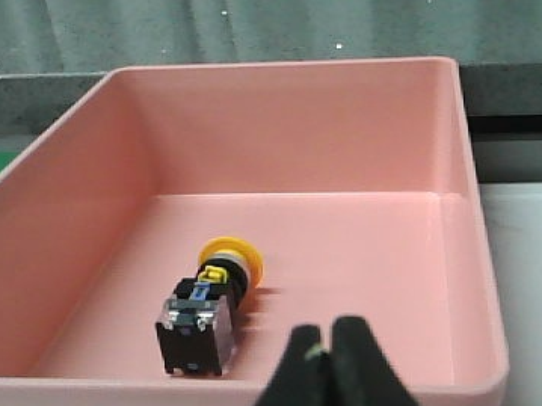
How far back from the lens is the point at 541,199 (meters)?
I'd estimate 0.512 m.

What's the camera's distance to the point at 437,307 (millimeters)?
Approximately 410 mm.

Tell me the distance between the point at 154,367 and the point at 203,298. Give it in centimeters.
~4.8 cm

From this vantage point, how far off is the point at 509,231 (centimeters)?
It's about 48.0 cm away.

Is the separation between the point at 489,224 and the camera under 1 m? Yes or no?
yes

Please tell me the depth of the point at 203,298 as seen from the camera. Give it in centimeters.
About 37.7 cm.

